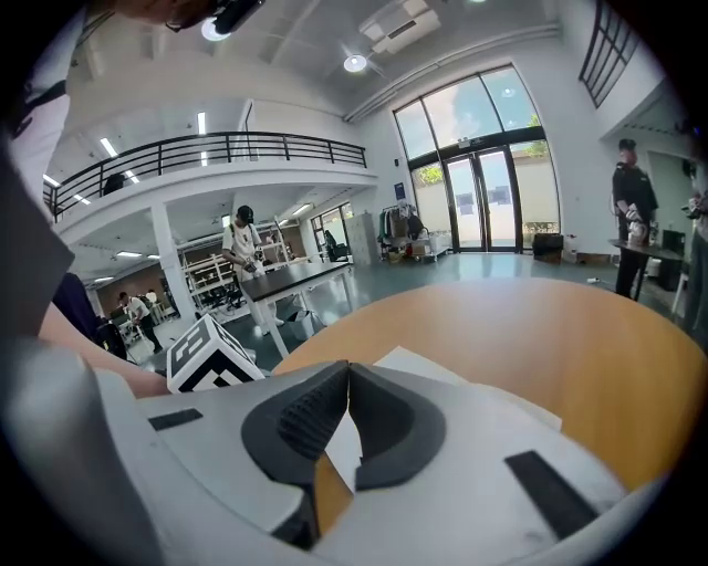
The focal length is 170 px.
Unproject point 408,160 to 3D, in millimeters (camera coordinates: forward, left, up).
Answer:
(3541, -1464, 3036)

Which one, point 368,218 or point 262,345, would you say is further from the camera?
point 368,218

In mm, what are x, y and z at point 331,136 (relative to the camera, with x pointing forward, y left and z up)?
(3464, 490, 3708)

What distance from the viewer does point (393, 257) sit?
13.301ft

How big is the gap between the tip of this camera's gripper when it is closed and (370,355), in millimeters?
249

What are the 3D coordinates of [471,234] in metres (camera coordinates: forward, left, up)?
(3.234, -2.754, 1.056)

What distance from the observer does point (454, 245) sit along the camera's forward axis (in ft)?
11.80

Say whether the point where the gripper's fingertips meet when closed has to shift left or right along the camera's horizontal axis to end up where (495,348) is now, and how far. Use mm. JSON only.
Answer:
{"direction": "right", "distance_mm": 269}

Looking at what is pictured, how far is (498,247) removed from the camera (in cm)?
286.2

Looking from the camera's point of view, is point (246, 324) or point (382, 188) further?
point (382, 188)

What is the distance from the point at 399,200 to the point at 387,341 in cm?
442.4

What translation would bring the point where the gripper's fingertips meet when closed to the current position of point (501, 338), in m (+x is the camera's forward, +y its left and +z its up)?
(0.140, -0.297, -0.058)

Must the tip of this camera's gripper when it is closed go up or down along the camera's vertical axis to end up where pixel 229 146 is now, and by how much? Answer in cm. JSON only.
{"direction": "up", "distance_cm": 246.9}

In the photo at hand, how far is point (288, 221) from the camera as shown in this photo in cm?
533.9

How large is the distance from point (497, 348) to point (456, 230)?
4126mm

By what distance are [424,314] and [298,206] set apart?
17.909ft

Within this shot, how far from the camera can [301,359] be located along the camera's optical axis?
14.14 inches

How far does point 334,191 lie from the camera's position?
471.3cm

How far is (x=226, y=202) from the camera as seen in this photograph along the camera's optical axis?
2.95 m

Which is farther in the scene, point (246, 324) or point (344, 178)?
point (344, 178)

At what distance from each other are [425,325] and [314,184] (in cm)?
366.9

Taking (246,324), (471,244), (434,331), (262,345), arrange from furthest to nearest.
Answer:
(471,244) > (246,324) > (262,345) > (434,331)

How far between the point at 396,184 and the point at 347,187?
1.47 meters

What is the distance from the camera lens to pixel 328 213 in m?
5.64

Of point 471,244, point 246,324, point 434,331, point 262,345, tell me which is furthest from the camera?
point 471,244

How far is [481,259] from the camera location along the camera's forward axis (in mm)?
2778

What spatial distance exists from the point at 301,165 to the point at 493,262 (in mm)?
4070
